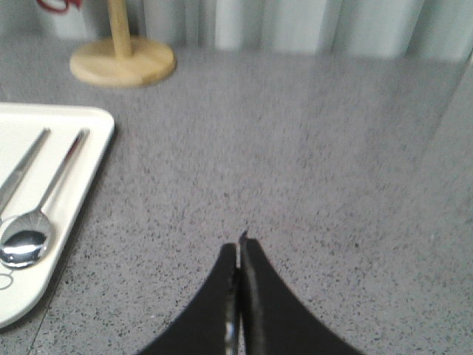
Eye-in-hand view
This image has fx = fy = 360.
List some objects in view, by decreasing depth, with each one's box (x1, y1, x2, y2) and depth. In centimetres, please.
1. wooden mug holder: [70, 0, 176, 87], 53.5 cm
2. white tray: [0, 104, 115, 328], 41.8 cm
3. metal spoon: [0, 129, 89, 268], 28.8 cm

